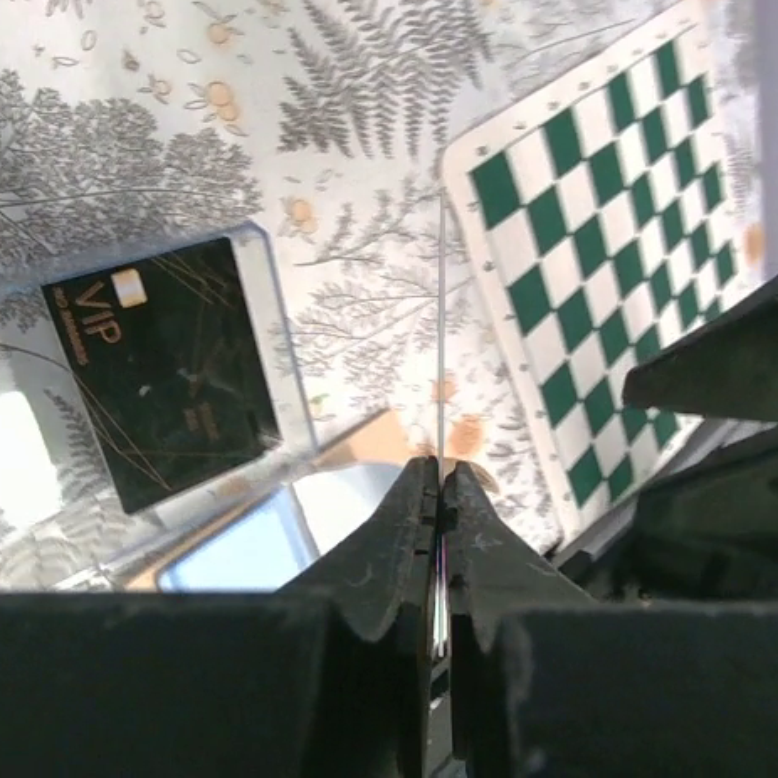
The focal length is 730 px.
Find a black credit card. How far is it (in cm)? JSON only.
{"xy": [150, 315], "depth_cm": 24.3}
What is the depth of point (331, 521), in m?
0.368
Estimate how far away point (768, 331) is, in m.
0.218
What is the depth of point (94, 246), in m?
0.272
